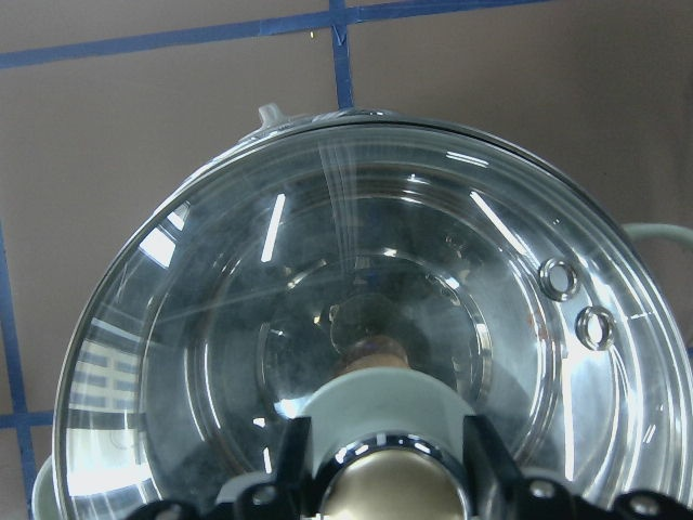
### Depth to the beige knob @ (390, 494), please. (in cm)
around 12.6 cm

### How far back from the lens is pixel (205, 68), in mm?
around 317 mm

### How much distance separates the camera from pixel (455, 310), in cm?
around 26.1 cm

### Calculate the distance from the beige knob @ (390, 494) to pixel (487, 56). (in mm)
around 273 mm

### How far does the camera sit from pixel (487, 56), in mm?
around 312 mm

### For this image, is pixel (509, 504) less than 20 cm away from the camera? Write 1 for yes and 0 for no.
1

